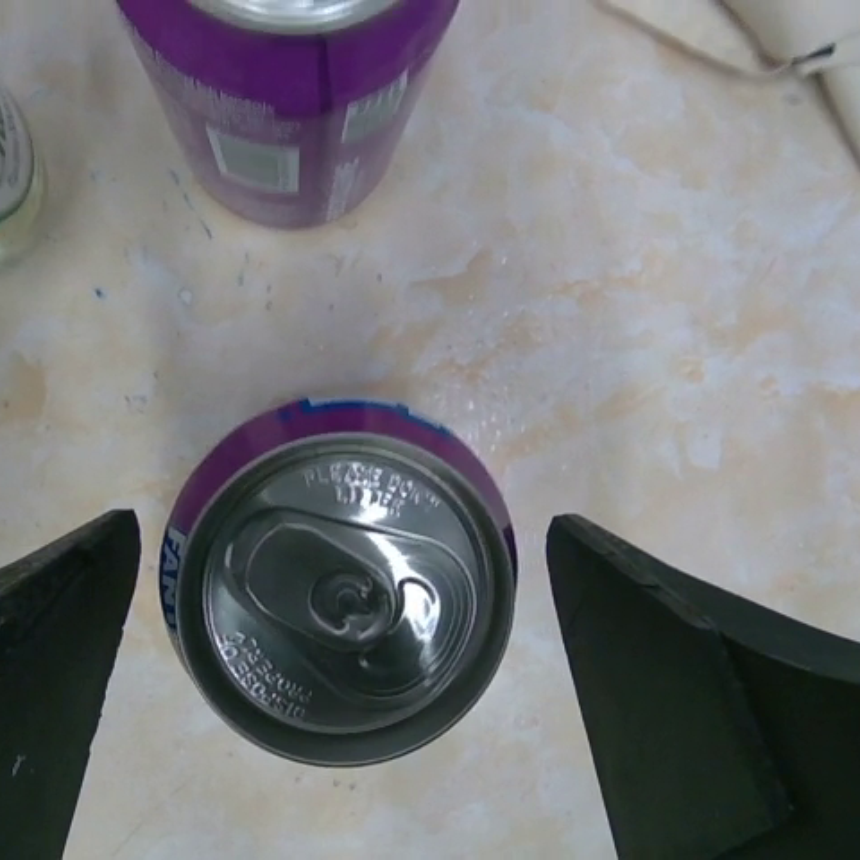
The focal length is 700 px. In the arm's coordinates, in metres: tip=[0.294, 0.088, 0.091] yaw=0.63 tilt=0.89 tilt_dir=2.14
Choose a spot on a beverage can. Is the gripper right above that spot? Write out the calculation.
Beverage can: at (337, 550)
Spot straight below the gripper: (346, 531)
Error right in the picture ≈ -0.004 m
Error up in the picture ≈ 0.002 m
Picture right, in the arm's axes = (cos(yaw), sin(yaw)) = (cos(0.63), sin(0.63)) = (0.808, 0.589)
Picture up, in the arm's axes = (-sin(yaw), cos(yaw)) = (-0.589, 0.808)
Move = error right * picture right + error up * picture up = -0.004 * (0.808, 0.589) + 0.002 * (-0.589, 0.808) = (-0.004, -0.001) m
Target = tip + move = (0.294, 0.088) + (-0.004, -0.001) = (0.290, 0.087) m
Length of the move = sqrt((-0.004)^2 + (-0.001)^2) = 0.004 m
Lined up (within 0.02 m)? 0.004 < 0.02, so yes
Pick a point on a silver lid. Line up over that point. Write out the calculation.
Silver lid: at (350, 590)
Spot straight below the gripper: (346, 531)
Error right in the picture ≈ -0.002 m
Error up in the picture ≈ -0.004 m
Picture right, in the arm's axes = (cos(yaw), sin(yaw)) = (cos(0.63), sin(0.63)) = (0.808, 0.589)
Picture up, in the arm's axes = (-sin(yaw), cos(yaw)) = (-0.589, 0.808)
Move = error right * picture right + error up * picture up = -0.002 * (0.808, 0.589) + (-0.004) * (-0.589, 0.808) = (0.001, -0.004) m
Target = tip + move = (0.294, 0.088) + (0.001, -0.004) = (0.295, 0.084) m
Length of the move = sqrt(0.001^2 + (-0.004)^2) = 0.004 m
Lined up already (within 0.02 m)? 0.004 < 0.02, so yes
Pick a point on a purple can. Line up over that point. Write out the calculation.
Purple can: at (289, 97)
Spot straight below the gripper: (346, 531)
Error right in the picture ≈ -0.012 m
Error up in the picture ≈ 0.077 m
Picture right, in the arm's axes = (cos(yaw), sin(yaw)) = (cos(0.63), sin(0.63)) = (0.808, 0.589)
Picture up, in the arm's axes = (-sin(yaw), cos(yaw)) = (-0.589, 0.808)
Move = error right * picture right + error up * picture up = -0.012 * (0.808, 0.589) + 0.077 * (-0.589, 0.808) = (-0.055, 0.055) m
Target = tip + move = (0.294, 0.088) + (-0.055, 0.055) = (0.239, 0.143) m
Length of the move = sqrt((-0.055)^2 + 0.055^2) = 0.078 m
Lined up already (within 0.02 m)? 0.078 >= 0.02, so no
